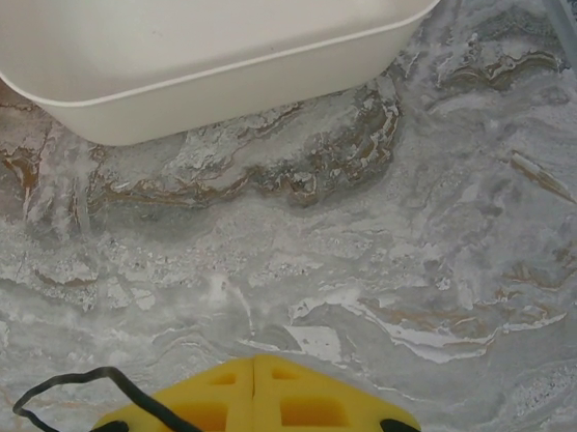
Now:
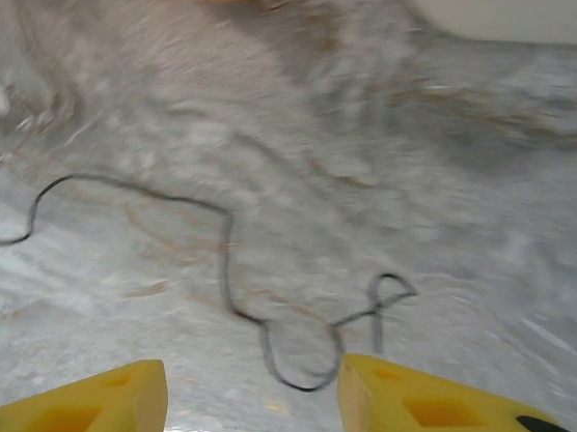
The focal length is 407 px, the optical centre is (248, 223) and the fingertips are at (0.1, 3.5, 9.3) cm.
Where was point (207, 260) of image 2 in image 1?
out of view
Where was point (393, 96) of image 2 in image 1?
[91, 204]
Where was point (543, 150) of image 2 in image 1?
[213, 206]
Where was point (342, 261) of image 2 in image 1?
[87, 350]
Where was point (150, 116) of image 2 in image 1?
out of view
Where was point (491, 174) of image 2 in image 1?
[181, 238]
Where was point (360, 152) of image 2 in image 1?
[78, 256]
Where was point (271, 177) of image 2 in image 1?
[11, 303]
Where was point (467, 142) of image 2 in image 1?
[156, 220]
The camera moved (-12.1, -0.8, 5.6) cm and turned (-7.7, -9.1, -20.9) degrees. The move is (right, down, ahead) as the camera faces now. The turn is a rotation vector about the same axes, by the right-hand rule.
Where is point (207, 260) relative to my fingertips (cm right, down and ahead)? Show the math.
Same point in image 1: out of view, so can't triangulate
Estimated depth ~ 21.7 cm
Right of the camera = (x - centre x) * depth / focal length = (207 - 248) * 21.7 / 407 = -2.2 cm
Down from the camera = (y - centre y) * depth / focal length = (260 - 223) * 21.7 / 407 = 2.0 cm
From the fingertips = (right, down, depth) - fingertips = (-2.2, 2.0, 21.7) - (0.1, 3.5, 9.3) = (-2.3, -1.5, 12.4) cm
Between the fingers? no
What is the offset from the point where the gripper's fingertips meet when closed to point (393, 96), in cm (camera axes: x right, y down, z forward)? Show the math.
Same point in image 1: (91, 204)
Lens distortion: small
Corrected for the turn = (91, 204) rotated by (7.7, 9.1, 20.9) degrees = (184, 109)
Disparity in x = 184 - 393 = -209 px
Pixels from centre = 184 - 248 = -64 px
Depth = (focal length * move right - pixels from centre * move ahead) / disparity = (407 * (-12.1) - (-64) * 5.6) / (-209) = (-4924.7 - (-358.4)) / (-209) = -4566.3 / (-209) = 21.8 cm
Right of the camera = (x - centre x) * depth / focal length = (393 - 248) * 21.8 / 407 = 7.8 cm
Down from the camera = (y - centre y) * depth / focal length = (96 - 223) * 21.8 / 407 = -6.8 cm
From the fingertips = (right, down, depth) - fingertips = (7.8, -6.8, 21.8) - (0.1, 3.5, 9.3) = (7.7, -10.3, 12.5) cm
Between the fingers? no
